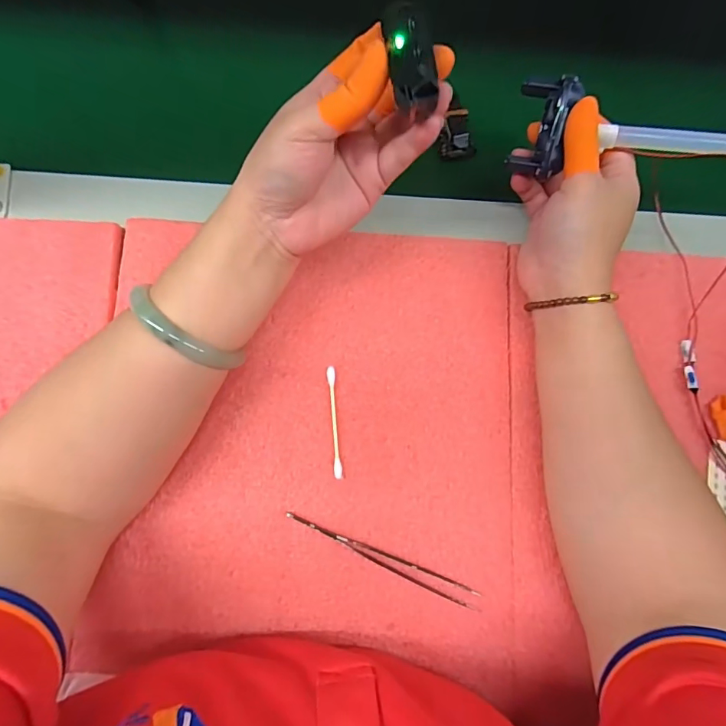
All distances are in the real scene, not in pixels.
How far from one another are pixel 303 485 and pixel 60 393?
0.147m

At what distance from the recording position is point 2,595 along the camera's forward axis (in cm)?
18.4

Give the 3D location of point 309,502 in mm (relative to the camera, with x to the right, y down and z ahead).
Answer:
(-35, 91, 291)

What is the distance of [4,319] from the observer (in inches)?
11.41

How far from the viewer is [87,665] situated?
0.268 meters

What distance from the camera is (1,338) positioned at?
0.288m

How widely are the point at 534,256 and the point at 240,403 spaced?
213mm

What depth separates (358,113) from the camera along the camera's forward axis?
0.214 metres

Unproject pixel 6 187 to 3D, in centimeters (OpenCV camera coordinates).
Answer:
(-25.0, -12.3, 31.3)

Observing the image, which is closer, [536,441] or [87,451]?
[87,451]

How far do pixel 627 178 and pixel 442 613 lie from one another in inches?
11.56

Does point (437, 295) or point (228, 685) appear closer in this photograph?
point (228, 685)

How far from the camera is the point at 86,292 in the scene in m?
0.296

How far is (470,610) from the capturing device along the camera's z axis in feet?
0.936

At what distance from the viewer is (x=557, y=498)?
0.280 metres

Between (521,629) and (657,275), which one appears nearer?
(521,629)

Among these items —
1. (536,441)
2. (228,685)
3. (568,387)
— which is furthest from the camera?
(536,441)

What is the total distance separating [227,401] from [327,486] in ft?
0.286

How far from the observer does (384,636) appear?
28.1 cm

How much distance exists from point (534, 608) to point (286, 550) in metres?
0.165

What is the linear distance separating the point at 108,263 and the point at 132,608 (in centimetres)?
22.1

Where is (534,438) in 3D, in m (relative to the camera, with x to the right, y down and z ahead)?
(0.118, 0.052, 0.306)

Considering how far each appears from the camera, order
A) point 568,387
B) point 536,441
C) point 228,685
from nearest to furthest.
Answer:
point 228,685, point 568,387, point 536,441
